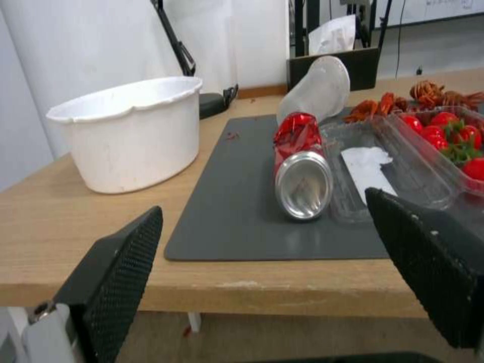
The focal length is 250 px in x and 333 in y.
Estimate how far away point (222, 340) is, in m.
1.06
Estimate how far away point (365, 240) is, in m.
0.22
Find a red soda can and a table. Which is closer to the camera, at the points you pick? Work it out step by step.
Red soda can: pixel (302, 168), depth ≈ 23.2 cm
Table: pixel (60, 222), depth ≈ 31.7 cm
Depths: 23.2 < 31.7
Closer: red soda can
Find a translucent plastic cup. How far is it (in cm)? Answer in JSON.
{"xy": [317, 87], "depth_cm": 44.1}
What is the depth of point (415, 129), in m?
0.34
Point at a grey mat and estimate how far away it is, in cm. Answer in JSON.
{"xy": [237, 202], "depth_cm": 29.4}
